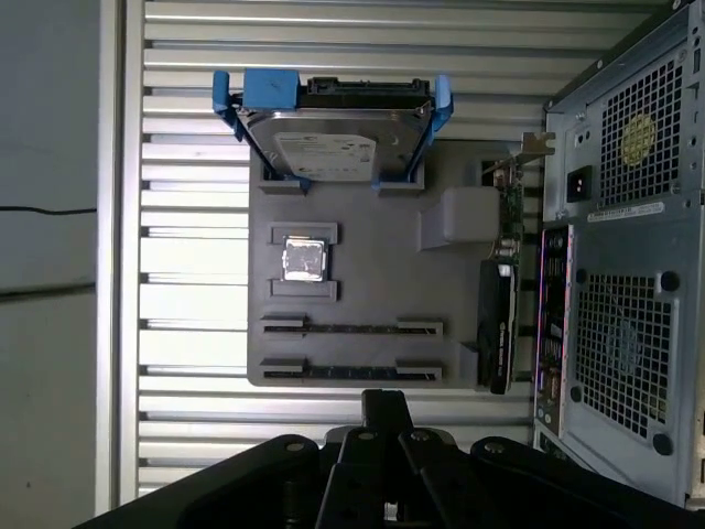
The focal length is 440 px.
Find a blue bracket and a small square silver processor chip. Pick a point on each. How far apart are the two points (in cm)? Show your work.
Blue bracket: at (256, 88), depth ~ 20.8 cm
Small square silver processor chip: at (302, 259), depth ~ 34.9 cm
Difference across the image ~ 7.9 cm
Depth difference = 34.9 - 20.8 = 14.1 cm
Straight-line distance = sqrt(difference across the image**2 + depth difference**2) = sqrt(7.9**2 + 14.1**2) = 16.2 cm
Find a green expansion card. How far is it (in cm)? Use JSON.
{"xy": [512, 211], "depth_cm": 29.8}
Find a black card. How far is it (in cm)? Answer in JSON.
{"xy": [497, 331], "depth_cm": 29.2}
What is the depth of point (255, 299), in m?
0.360
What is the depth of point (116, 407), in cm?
37.2
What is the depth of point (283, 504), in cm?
10.2
